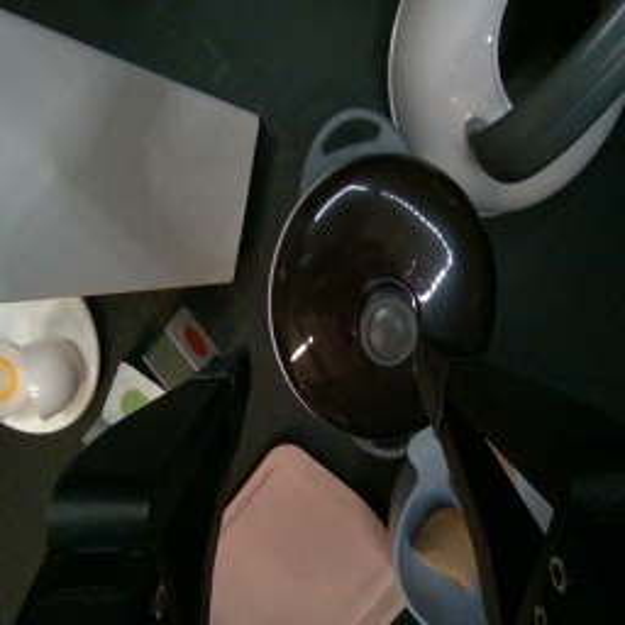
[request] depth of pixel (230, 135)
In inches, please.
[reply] 9.0 in
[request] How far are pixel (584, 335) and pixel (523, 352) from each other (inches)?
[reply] 1.9 in
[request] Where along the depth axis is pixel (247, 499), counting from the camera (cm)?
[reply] 33.3 cm
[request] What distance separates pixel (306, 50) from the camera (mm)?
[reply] 261 mm
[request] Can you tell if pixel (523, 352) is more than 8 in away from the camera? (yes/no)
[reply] yes
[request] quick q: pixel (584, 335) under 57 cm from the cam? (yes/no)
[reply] yes
